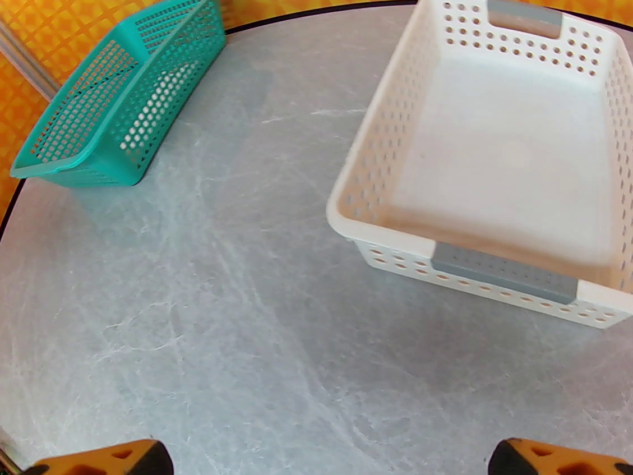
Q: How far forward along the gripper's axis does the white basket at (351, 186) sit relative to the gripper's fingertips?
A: 6.4 inches.
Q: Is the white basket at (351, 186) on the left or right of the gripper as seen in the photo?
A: Right.
